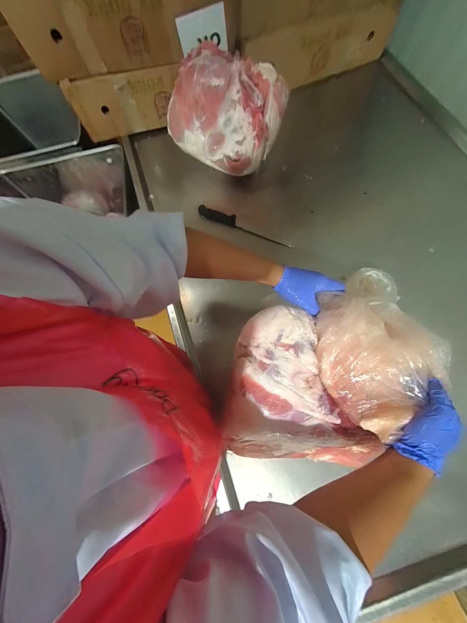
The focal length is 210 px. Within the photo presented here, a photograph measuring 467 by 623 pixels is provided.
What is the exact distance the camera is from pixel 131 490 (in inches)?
5.58

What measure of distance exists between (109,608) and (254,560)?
0.132 meters

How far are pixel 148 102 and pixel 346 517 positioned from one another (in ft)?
3.994

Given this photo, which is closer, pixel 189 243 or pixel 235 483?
pixel 189 243

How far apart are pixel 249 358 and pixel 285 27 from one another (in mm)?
1179

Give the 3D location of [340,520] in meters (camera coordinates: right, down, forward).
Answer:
(0.126, 0.247, 0.250)

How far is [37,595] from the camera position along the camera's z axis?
88 mm

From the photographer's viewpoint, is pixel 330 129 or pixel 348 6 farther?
pixel 330 129

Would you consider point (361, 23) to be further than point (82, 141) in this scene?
No

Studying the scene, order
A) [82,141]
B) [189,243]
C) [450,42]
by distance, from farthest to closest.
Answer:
[82,141] > [450,42] > [189,243]

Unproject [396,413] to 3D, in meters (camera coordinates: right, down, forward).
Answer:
(0.237, 0.147, 0.307)

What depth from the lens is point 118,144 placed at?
105.4 centimetres

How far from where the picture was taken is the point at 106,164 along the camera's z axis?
45.07 inches

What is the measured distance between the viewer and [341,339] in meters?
0.347

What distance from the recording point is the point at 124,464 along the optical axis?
0.471 feet

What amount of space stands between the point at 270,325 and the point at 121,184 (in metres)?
1.414

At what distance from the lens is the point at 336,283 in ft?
1.336

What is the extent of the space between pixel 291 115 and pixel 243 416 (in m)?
1.282

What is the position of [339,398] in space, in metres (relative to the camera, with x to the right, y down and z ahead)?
(0.171, 0.141, 0.342)

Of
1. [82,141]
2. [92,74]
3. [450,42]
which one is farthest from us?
[82,141]

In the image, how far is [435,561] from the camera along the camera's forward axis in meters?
0.435

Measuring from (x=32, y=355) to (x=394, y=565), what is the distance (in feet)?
2.458

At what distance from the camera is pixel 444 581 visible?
1.362 feet
